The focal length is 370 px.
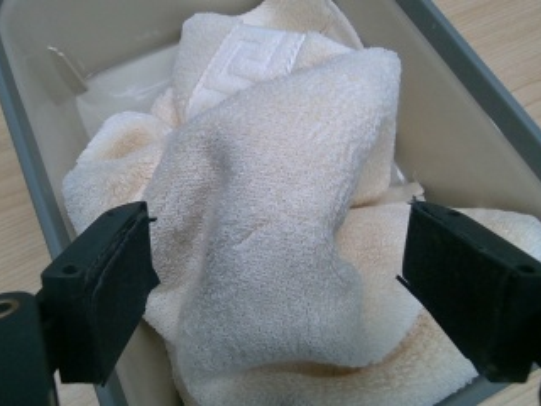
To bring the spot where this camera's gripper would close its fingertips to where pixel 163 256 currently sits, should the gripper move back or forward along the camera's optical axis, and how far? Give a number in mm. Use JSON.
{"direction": "forward", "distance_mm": 26}

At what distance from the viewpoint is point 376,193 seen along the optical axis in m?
0.18

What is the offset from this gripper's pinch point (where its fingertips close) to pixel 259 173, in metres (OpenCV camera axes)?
(-0.004, -0.016, -0.002)

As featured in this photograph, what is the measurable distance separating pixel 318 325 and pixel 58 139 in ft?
0.53

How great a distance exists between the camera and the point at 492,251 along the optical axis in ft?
0.25

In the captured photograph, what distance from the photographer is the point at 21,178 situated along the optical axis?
9.04 inches

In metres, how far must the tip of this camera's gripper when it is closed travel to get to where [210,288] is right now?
0.03

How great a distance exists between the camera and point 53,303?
0.206 feet

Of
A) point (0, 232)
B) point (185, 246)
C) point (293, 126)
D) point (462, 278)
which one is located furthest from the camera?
point (0, 232)

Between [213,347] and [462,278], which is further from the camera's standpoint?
[213,347]

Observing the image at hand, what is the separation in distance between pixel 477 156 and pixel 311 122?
0.11m

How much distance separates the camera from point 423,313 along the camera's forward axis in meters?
0.13

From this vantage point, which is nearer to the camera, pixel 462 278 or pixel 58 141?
pixel 462 278

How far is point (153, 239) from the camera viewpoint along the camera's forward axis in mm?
135

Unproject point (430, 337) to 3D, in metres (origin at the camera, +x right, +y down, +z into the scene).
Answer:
(0.054, 0.046, 0.130)

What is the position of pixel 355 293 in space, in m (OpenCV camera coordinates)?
(0.026, 0.028, 0.115)

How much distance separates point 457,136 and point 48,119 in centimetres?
21.1

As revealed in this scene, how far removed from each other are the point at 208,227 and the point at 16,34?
0.16 meters

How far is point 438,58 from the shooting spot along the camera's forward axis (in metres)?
0.18

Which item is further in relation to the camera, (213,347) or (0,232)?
(0,232)

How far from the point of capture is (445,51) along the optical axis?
0.18 m

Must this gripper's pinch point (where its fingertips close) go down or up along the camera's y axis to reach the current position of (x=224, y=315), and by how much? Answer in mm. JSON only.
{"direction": "down", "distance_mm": 28}

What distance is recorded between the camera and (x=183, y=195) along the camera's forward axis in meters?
0.13

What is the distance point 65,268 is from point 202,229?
71mm

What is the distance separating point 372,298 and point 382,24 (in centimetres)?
15.1

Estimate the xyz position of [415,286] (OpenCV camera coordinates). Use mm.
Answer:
(37, 21, 97)

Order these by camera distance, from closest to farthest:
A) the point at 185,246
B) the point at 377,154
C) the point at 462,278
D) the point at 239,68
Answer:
the point at 462,278 < the point at 185,246 < the point at 377,154 < the point at 239,68
